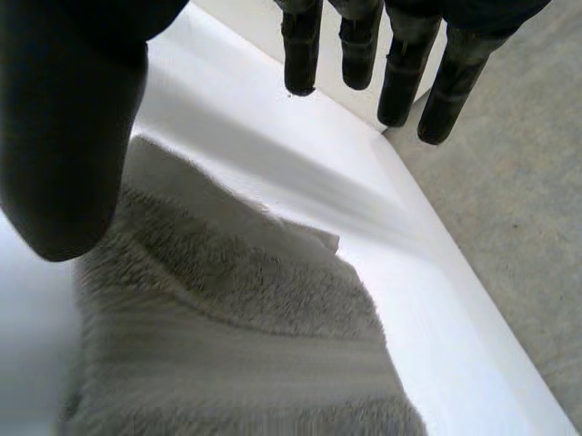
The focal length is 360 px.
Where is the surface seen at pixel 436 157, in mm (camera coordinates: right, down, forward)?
(296, -114, 708)

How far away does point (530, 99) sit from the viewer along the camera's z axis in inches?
23.74

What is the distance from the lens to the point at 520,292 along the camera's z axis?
583 millimetres

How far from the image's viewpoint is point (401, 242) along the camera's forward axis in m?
0.488

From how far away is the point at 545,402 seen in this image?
0.467m

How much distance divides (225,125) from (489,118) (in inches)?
20.24

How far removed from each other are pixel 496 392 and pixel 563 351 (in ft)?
0.789

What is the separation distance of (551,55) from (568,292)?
386 mm

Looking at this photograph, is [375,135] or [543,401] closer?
[543,401]

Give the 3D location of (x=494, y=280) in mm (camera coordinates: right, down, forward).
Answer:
(355, 112, 612)

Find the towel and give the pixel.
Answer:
(246,355)

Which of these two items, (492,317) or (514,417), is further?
(492,317)

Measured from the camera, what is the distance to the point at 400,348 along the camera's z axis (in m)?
0.321

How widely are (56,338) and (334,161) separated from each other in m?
0.428

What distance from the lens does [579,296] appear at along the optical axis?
52.9cm

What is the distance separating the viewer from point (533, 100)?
599 mm

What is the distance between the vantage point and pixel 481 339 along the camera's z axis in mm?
456

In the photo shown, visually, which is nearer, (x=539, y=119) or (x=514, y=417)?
(x=514, y=417)
